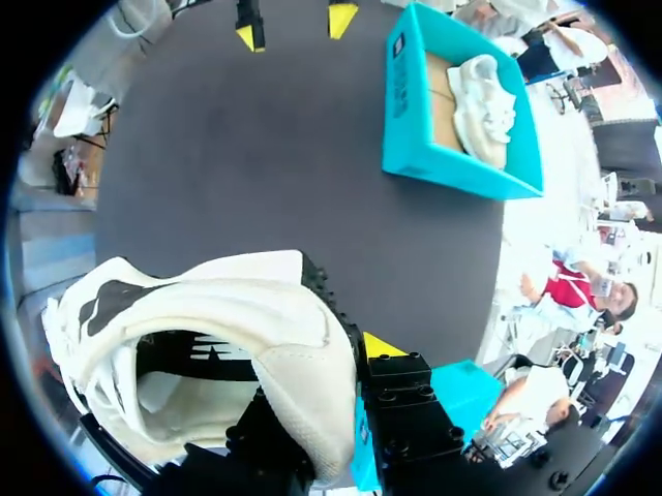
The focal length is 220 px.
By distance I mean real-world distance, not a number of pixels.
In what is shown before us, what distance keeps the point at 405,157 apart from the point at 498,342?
2094 millimetres

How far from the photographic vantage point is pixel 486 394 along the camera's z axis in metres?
0.310

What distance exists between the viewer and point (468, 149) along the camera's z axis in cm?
35.0

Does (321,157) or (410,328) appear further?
(410,328)

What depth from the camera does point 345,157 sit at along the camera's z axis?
336mm

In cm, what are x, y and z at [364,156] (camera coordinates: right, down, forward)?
(3.1, -16.5, 34.1)

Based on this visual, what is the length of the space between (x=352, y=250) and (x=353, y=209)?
0.223 ft

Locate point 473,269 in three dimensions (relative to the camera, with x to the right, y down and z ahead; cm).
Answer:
(27.8, 3.3, 41.9)

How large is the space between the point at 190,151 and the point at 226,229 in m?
0.164

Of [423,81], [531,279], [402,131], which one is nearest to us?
[423,81]

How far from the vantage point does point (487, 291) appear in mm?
440

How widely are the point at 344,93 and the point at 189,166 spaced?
304mm

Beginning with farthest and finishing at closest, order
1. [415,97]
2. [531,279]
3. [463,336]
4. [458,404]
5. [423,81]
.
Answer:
[531,279] > [463,336] > [458,404] > [415,97] > [423,81]

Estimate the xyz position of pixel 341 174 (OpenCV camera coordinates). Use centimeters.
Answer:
(-0.7, -13.0, 33.8)

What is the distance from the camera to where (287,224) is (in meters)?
0.331

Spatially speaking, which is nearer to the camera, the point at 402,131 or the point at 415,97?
the point at 415,97

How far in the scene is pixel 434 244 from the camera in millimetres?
390

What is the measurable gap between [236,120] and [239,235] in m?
0.203

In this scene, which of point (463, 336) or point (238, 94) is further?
point (463, 336)

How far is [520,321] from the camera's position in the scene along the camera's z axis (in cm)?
157.9

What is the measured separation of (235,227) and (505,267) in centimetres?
103.8

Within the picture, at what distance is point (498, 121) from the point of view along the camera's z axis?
0.282 metres

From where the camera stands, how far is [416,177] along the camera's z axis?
0.354m
